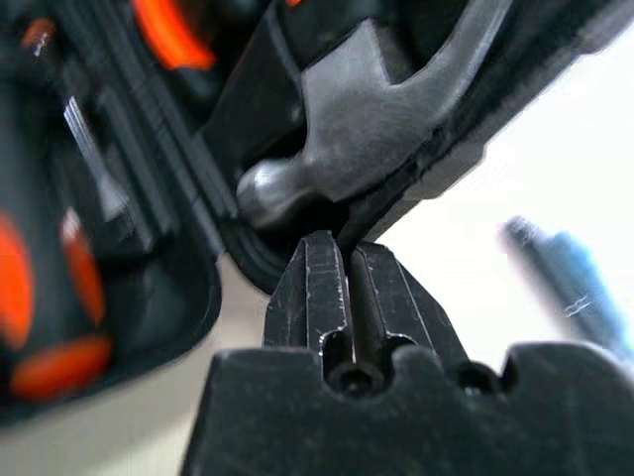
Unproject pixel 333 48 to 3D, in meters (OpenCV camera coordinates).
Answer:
(0.006, -0.051, 0.105)

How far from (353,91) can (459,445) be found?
82 millimetres

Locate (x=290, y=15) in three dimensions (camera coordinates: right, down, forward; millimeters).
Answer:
(-6, -66, 115)

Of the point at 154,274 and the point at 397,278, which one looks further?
the point at 154,274

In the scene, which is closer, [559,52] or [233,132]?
[559,52]

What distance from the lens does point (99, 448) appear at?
108 millimetres

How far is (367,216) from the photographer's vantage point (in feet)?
0.350

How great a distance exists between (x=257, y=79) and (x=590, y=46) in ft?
0.303

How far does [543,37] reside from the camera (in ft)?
0.263

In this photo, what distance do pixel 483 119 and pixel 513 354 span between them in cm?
5.0

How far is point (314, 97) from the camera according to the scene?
11.1cm

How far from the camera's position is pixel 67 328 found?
110 mm

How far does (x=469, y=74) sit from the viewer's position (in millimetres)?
83

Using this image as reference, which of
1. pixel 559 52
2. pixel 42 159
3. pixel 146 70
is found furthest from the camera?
pixel 146 70

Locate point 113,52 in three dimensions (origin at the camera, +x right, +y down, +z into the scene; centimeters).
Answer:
(-8.6, -8.0, 16.8)

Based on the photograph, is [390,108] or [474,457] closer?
[474,457]

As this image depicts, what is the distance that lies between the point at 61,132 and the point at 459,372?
157 millimetres

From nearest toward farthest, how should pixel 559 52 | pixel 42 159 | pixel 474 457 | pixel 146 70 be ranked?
pixel 474 457 < pixel 559 52 < pixel 42 159 < pixel 146 70

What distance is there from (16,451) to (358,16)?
142mm

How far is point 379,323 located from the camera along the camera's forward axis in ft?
0.224

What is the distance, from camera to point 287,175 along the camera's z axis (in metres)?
0.126

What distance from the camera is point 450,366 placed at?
2.46 inches

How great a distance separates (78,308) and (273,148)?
0.078 meters
